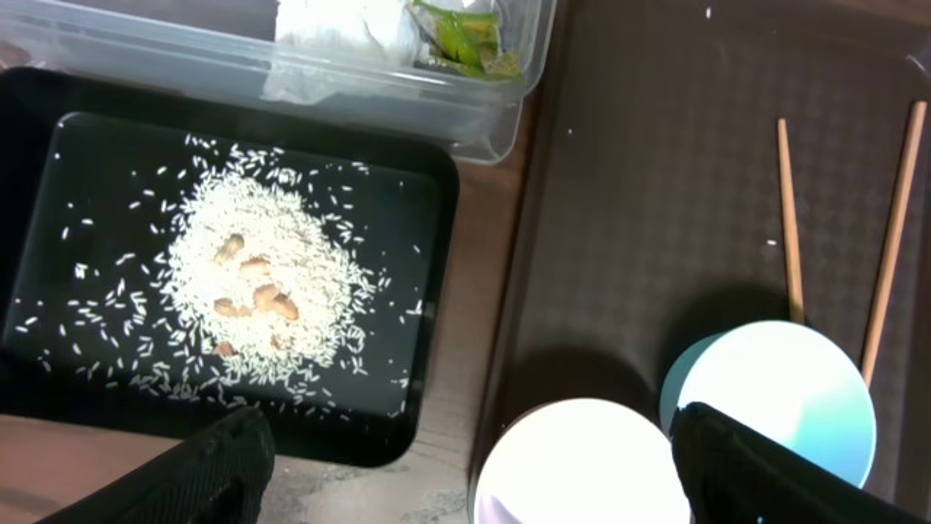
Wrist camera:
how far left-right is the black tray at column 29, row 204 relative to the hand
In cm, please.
My estimate is 27 centimeters to the left.
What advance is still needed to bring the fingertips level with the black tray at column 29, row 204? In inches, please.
Approximately 8 inches.
